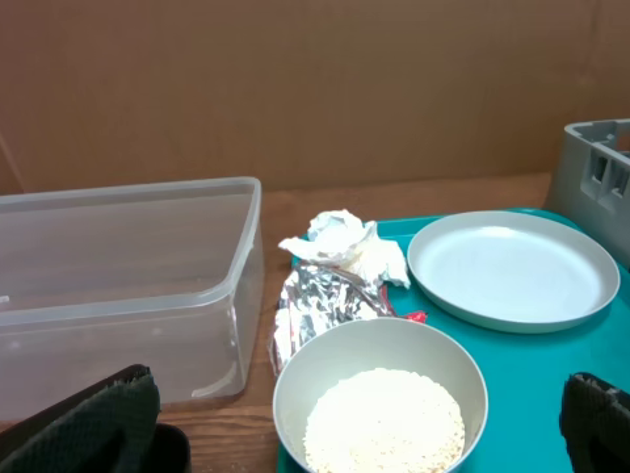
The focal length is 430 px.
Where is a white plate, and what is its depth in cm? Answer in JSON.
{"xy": [512, 270], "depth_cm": 41.4}
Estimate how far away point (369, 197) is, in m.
0.589
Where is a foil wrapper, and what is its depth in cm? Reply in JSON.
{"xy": [328, 297], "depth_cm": 32.5}
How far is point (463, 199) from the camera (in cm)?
57.1
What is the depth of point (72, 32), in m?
0.522
